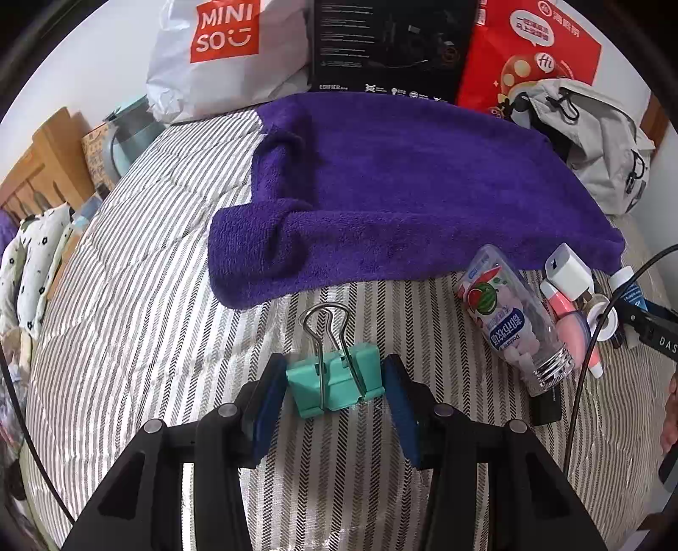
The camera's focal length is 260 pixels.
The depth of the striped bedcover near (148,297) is 14 cm.
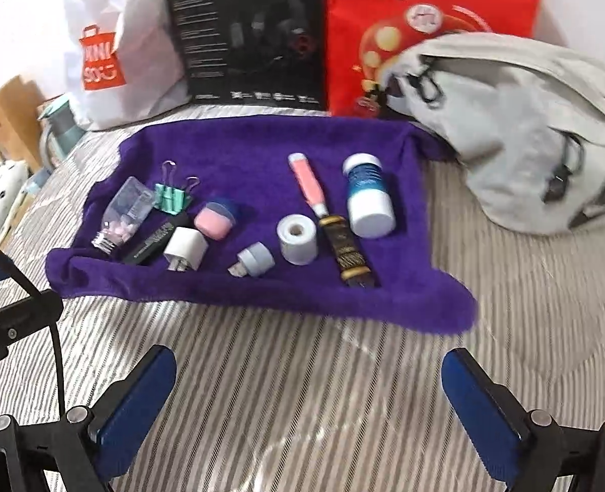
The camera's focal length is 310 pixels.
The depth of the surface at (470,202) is 29 cm.
